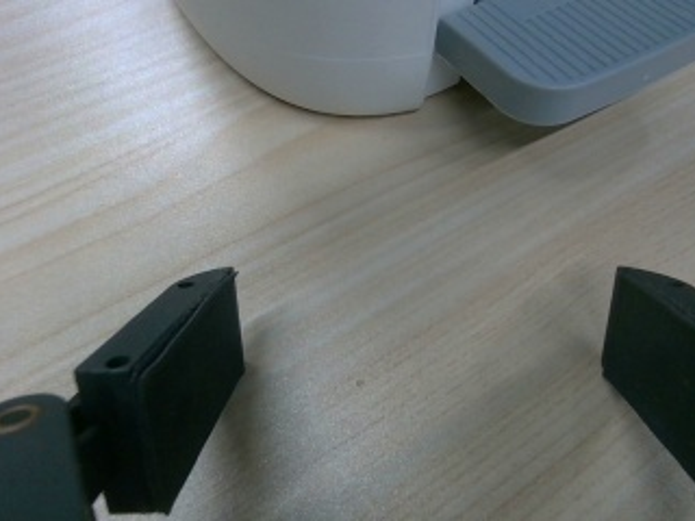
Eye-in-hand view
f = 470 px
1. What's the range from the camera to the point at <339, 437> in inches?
3.9 in.
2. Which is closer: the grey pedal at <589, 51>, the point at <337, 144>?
The grey pedal at <589, 51>.
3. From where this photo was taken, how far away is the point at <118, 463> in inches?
2.5 in.
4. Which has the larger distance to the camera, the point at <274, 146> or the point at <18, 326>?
The point at <274, 146>.
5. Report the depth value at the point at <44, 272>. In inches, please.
4.8 in.
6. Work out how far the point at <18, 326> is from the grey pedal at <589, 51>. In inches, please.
5.8 in.
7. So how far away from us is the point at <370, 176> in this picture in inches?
5.2 in.
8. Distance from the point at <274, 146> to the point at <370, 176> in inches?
1.2 in.
